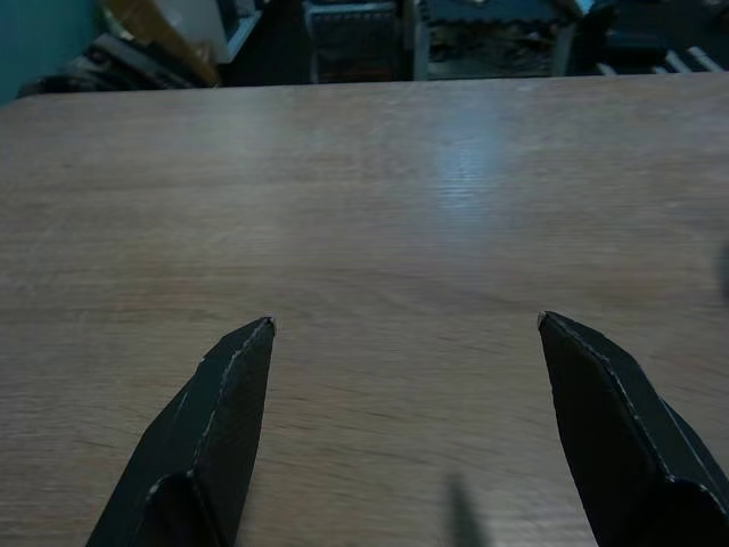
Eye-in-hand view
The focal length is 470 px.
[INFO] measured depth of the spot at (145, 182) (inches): 11
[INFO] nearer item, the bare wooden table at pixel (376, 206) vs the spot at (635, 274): spot at (635, 274)
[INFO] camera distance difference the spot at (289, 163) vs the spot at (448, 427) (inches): 5
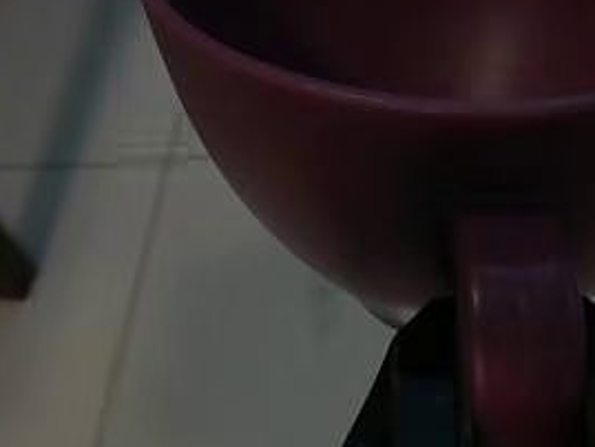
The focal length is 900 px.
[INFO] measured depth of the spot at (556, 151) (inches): 4
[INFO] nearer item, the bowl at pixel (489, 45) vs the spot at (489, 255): spot at (489, 255)
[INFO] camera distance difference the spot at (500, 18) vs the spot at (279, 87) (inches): 3
